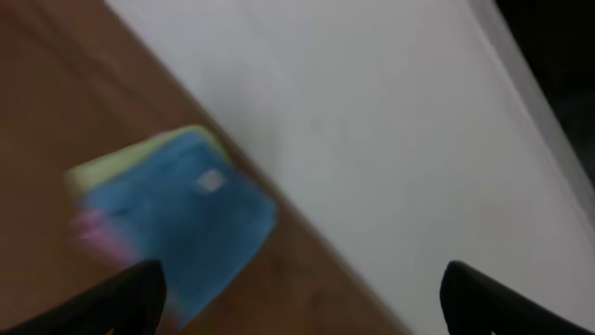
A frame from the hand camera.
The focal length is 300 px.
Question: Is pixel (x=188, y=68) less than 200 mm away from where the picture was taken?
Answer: No.

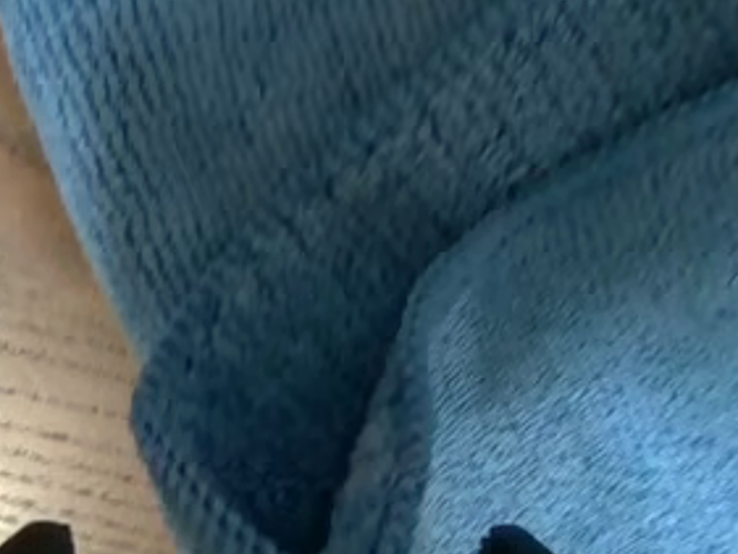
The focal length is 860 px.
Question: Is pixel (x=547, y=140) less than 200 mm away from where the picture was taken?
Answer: Yes.

